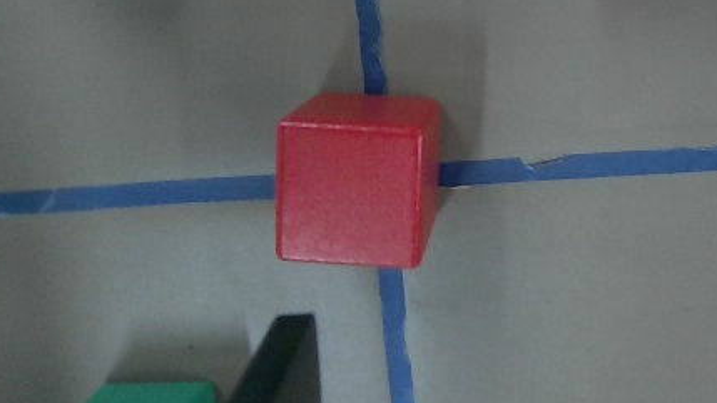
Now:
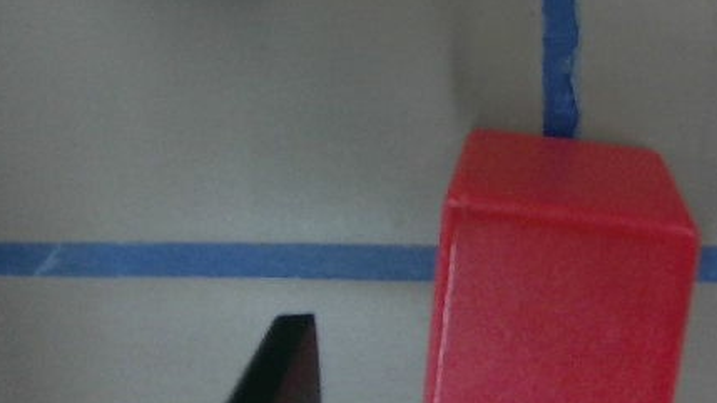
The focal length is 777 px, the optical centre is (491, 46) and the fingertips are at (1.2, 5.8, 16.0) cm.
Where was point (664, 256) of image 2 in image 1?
[407, 145]
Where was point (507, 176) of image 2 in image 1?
[324, 111]
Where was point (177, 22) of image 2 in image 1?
[126, 36]
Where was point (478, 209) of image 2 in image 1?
[297, 126]
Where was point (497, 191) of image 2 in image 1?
[310, 116]
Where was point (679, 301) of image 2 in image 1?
[419, 172]
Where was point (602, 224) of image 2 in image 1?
[369, 130]
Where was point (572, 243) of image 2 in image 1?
[353, 142]
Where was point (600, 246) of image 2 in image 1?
[369, 143]
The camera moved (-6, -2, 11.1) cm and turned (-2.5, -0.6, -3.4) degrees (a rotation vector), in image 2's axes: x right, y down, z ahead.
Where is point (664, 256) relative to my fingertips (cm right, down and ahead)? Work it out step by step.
Match in image 1: (407, 145)
Lens distortion: small
With the camera's turn undone = (407, 145) rotated by (2.5, 0.6, 3.4) degrees = (411, 106)
Parallax in x = 411 - 664 = -253 px
Pixels from centre = 411 - 491 = -80 px
Depth = (focal length * move right - pixels from centre * move ahead) / parallax = (777 * (-6) - (-80) * 11.1) / (-253) = (-4662 - (-888)) / (-253) = -3774 / (-253) = 14.9 cm
Right of the camera = (x - centre x) * depth / focal length = (664 - 491) * 14.9 / 777 = 3.3 cm
Down from the camera = (y - centre y) * depth / focal length = (256 - 46) * 14.9 / 777 = 4.0 cm
Offset = (right, down, depth) - fingertips = (3.3, 4.0, 14.9) - (1.2, 5.8, 16.0) = (2.1, -1.8, -1.1) cm
Between the fingers? no
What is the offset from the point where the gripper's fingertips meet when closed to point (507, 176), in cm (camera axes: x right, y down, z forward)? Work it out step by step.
Match in image 1: (324, 111)
Lens distortion: small
With the camera's turn undone = (324, 111) rotated by (2.5, 0.6, 3.4) degrees = (330, 67)
Parallax in x = 330 - 507 = -177 px
Pixels from centre = 330 - 491 = -161 px
Depth = (focal length * move right - pixels from centre * move ahead) / parallax = (777 * (-6) - (-161) * 11.1) / (-177) = (-4662 - (-1787.1)) / (-177) = -2874.9 / (-177) = 16.2 cm
Right of the camera = (x - centre x) * depth / focal length = (507 - 491) * 16.2 / 777 = 0.3 cm
Down from the camera = (y - centre y) * depth / focal length = (176 - 46) * 16.2 / 777 = 2.7 cm
Offset = (right, down, depth) - fingertips = (0.3, 2.7, 16.2) - (1.2, 5.8, 16.0) = (-0.9, -3.1, 0.2) cm
Between the fingers? no
